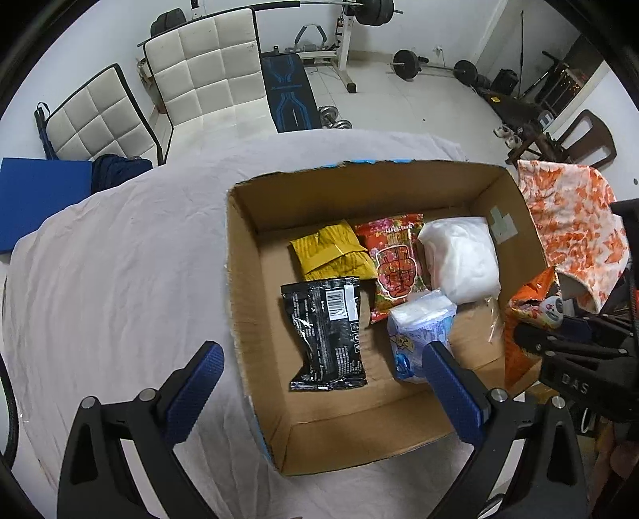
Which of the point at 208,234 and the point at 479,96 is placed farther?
the point at 479,96

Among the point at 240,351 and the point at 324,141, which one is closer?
the point at 240,351

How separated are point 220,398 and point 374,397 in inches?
7.09

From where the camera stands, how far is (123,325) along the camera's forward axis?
9.79 inches

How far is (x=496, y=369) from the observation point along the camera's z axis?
0.235 metres

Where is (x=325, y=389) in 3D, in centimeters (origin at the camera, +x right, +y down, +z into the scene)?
(0.4, 12.6, 24.0)

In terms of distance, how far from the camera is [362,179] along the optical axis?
0.742ft

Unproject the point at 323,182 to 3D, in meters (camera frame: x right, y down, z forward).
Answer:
(0.002, -0.084, 0.220)

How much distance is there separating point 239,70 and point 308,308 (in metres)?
0.877

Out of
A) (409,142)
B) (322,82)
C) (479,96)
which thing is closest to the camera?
(409,142)

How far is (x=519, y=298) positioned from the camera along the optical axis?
0.477 ft

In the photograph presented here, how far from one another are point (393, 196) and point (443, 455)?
1.159 feet

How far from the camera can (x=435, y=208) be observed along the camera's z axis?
0.315 meters

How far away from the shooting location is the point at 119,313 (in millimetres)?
252

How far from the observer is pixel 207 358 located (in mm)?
95

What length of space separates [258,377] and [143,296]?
0.688 ft

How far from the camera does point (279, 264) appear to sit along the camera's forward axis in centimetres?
28.2
